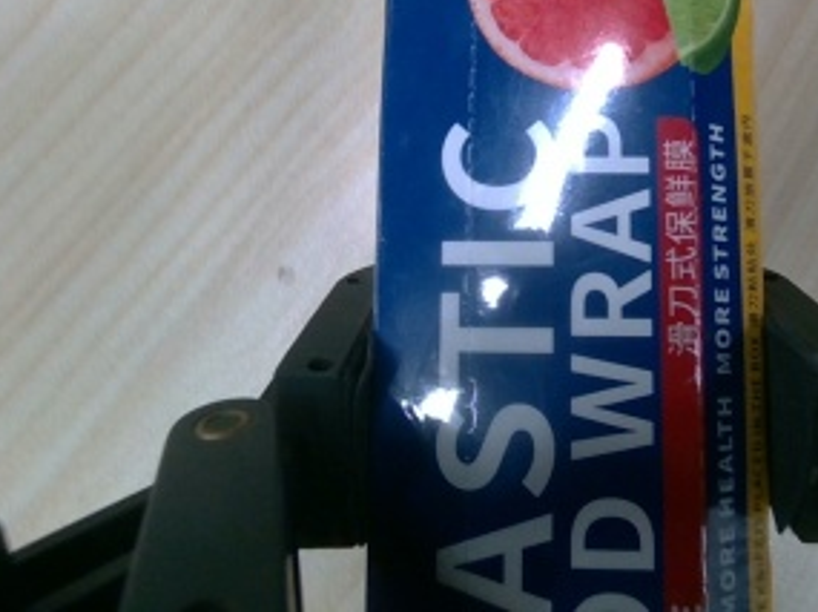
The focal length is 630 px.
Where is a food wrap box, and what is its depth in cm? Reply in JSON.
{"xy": [569, 487], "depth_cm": 6.1}
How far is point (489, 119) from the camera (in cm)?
6.4
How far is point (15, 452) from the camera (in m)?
0.12
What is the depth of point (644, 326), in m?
0.06
